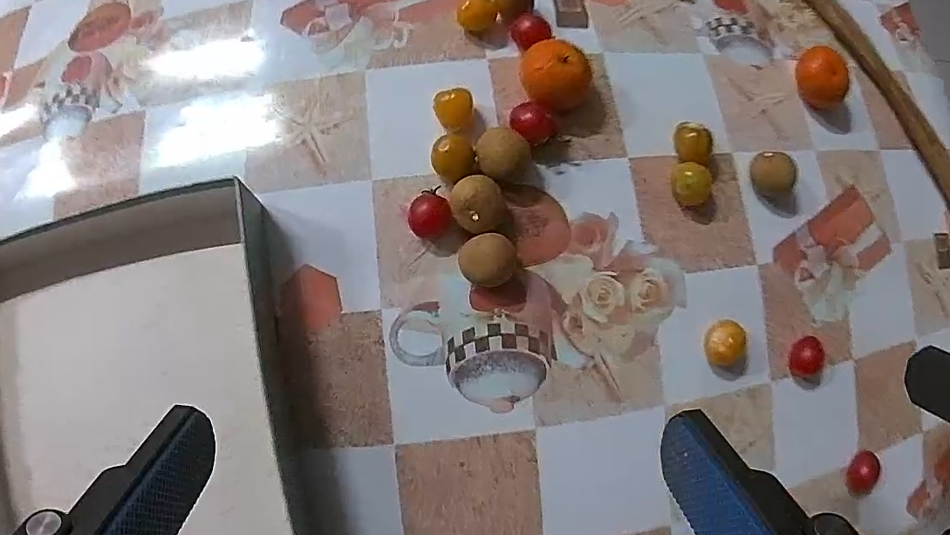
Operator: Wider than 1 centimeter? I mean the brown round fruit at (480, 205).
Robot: yes
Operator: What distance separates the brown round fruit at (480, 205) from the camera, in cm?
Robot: 23.8 centimeters
